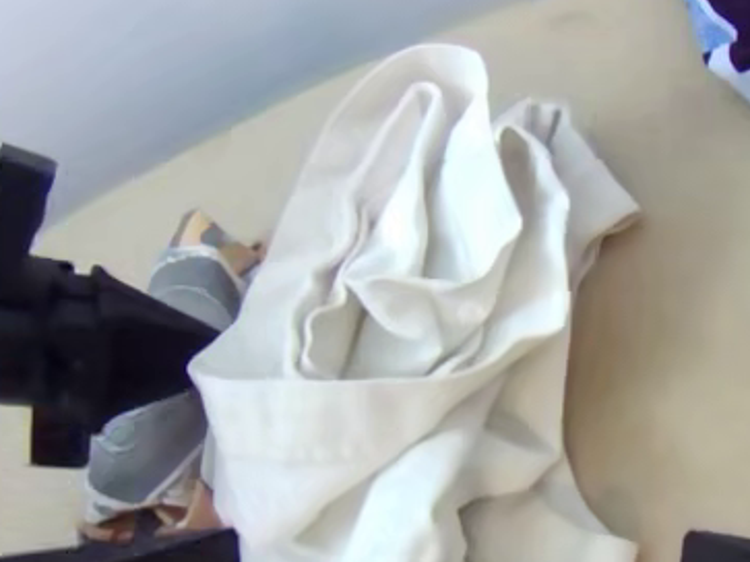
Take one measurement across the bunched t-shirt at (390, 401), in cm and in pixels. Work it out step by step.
True size ≈ 13.1 cm
Edge pixels: (203, 401), (565, 401)
Size in pixels = 565 - 203 = 362 px
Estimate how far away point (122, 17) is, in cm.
57.5
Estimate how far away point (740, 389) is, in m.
0.26
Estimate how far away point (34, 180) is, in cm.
22.3
